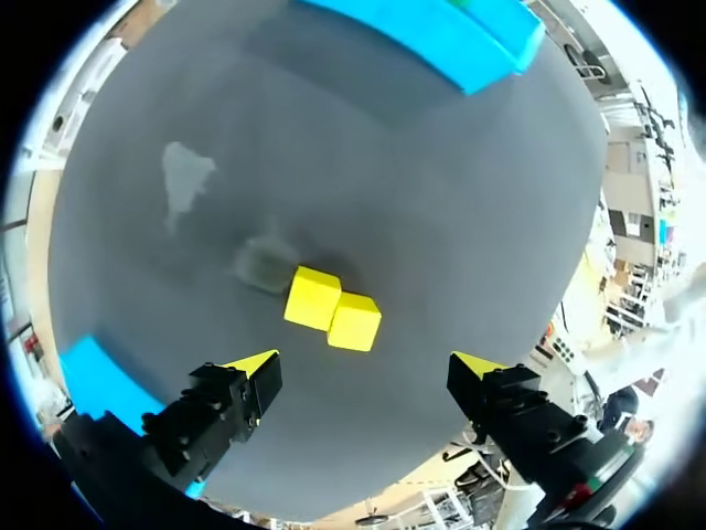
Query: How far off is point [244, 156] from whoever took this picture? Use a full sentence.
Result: The range from the camera to point [244, 156] is 13.9 centimetres.
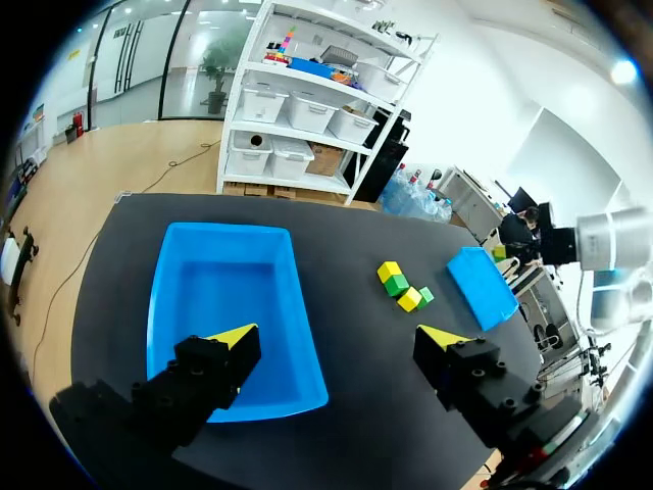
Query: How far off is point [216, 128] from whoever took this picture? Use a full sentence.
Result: The range from the camera to point [216, 128] is 199.0 centimetres.
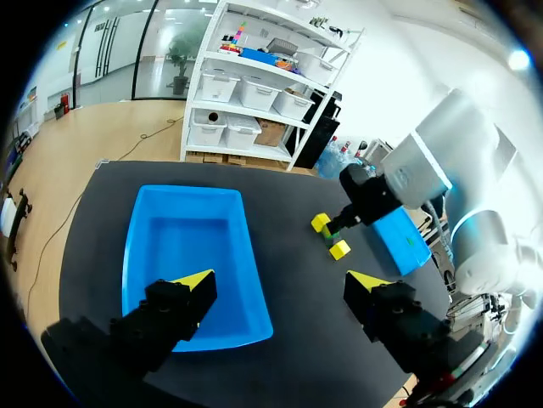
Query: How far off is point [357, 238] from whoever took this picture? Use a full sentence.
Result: The range from the camera to point [357, 238] is 45.7 centimetres.
